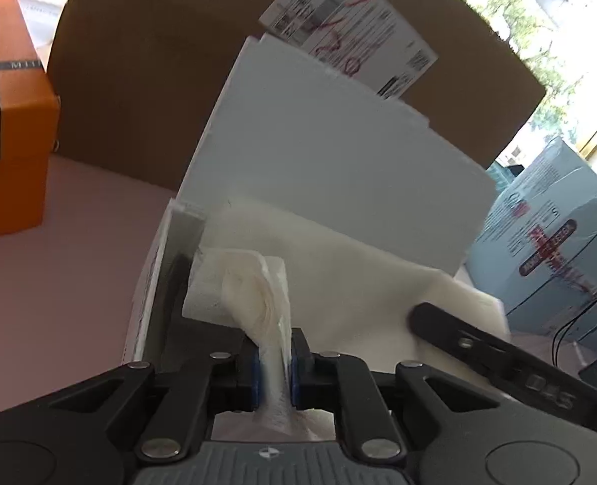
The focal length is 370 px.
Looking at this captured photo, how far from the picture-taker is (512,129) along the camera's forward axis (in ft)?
1.061

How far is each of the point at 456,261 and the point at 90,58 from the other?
1.026ft

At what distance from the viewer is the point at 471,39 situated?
25.6 centimetres

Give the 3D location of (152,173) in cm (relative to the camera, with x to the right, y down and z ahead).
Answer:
(-13.0, -6.2, 31.5)

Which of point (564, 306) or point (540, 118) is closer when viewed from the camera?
point (564, 306)

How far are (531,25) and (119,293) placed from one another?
14.248 feet

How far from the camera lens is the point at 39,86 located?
17.1 centimetres

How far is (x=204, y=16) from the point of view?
221 mm

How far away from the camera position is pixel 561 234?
1.457 feet

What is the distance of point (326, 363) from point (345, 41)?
23.6 centimetres

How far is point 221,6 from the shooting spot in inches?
8.57

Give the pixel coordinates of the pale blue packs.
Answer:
(569,249)

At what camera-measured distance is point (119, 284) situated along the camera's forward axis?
243mm

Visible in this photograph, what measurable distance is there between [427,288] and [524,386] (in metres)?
0.085

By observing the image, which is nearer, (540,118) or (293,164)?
(293,164)

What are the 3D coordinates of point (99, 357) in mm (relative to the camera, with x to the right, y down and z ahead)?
(-122, 71, 202)

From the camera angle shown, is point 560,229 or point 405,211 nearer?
point 405,211

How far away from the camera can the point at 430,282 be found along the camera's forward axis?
213mm
